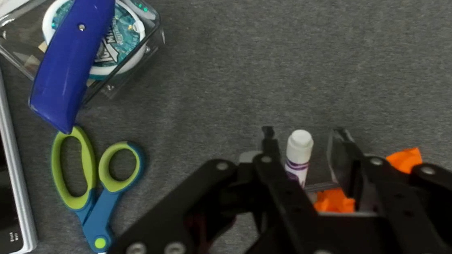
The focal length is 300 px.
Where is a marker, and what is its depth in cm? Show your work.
Location: (300, 143)
Edges: (286, 155), (309, 159)
Apparent span = sqrt((309 - 286)**2 + (159 - 155)**2) = 23 px
Actual span ~ 1.4 cm
Depth = focal length * actual span / apparent span = 300 * 1.4 / 23 = 18.3 cm
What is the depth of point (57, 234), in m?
0.284
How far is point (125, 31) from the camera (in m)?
0.257
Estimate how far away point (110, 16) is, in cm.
24.7
